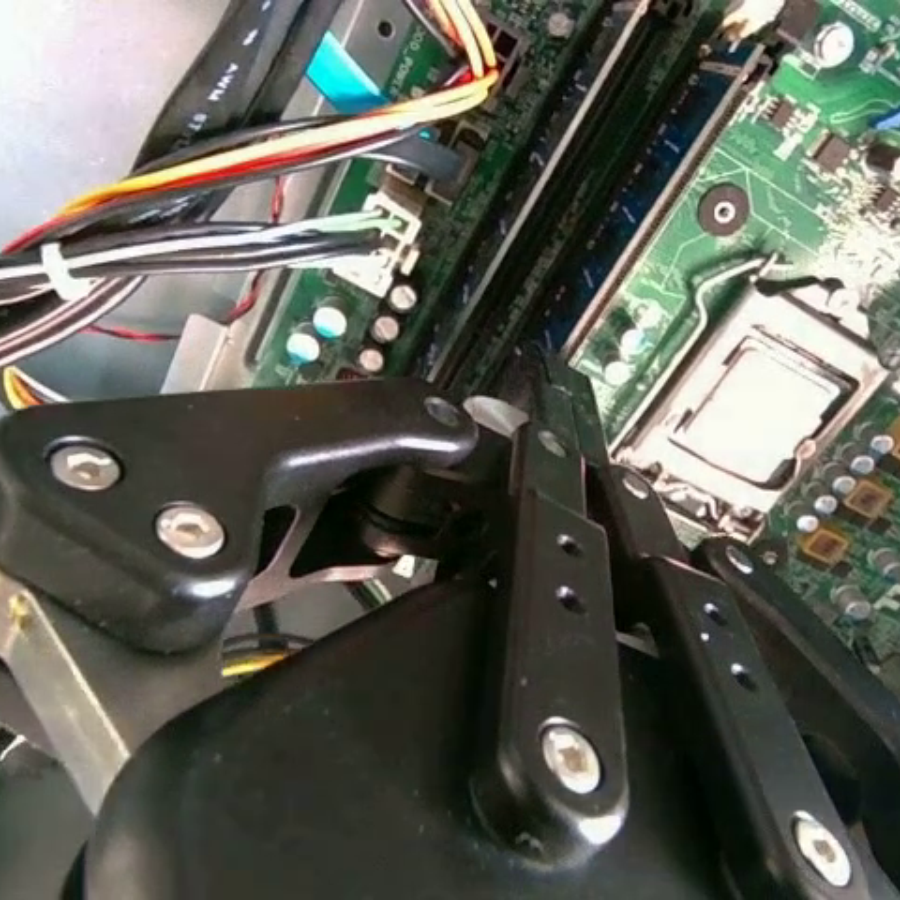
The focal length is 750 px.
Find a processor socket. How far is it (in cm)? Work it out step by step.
Pixel: (779, 379)
Endpoints: (684, 485), (830, 321)
Size in the image = sqrt((830 - 684)**2 + (485 - 321)**2) = 220 px
Real size ~ 5.6 cm
Depth = focal length * real size / size in the image = 750 * 5.6 / 220 = 19.1 cm
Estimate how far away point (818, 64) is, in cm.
15.5
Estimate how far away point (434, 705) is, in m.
0.074
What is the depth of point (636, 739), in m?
0.080
